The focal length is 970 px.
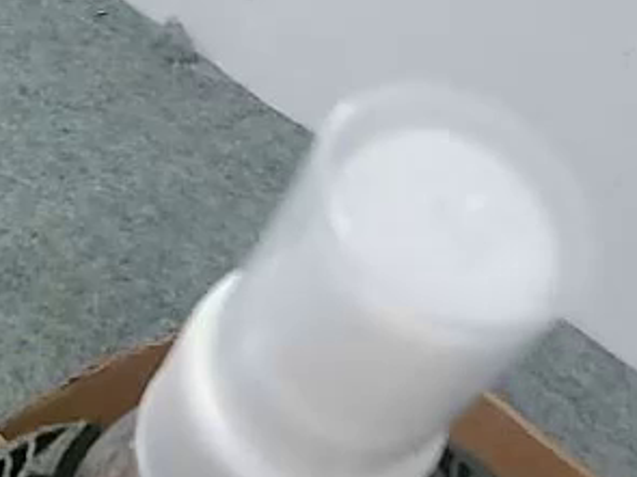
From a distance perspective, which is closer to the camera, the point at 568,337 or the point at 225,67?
the point at 568,337

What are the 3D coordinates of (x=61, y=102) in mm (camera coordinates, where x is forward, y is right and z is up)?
(501, -134, 71)

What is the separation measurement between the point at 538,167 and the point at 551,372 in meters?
0.099

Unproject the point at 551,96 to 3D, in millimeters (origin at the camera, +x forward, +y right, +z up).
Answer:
(469, 110, 68)

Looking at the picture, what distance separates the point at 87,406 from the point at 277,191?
0.218 meters

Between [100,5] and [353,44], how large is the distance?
17.4cm

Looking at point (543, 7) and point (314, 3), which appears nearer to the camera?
point (543, 7)

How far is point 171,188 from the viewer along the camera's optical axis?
472 mm

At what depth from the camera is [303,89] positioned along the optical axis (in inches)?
21.79

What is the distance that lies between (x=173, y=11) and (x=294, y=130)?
11.3 centimetres

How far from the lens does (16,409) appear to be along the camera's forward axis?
341 millimetres

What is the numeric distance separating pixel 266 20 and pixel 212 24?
0.041 meters

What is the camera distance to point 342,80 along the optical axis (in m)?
0.536

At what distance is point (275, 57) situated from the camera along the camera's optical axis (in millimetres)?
558

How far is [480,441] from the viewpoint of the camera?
348 mm

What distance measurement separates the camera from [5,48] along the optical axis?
0.522 meters

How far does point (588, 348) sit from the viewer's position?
0.486 m

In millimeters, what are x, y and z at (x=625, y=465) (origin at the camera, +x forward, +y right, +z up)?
(428, 132, -98)

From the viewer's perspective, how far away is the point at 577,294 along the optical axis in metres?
0.489

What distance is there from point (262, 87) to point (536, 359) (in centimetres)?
22.5
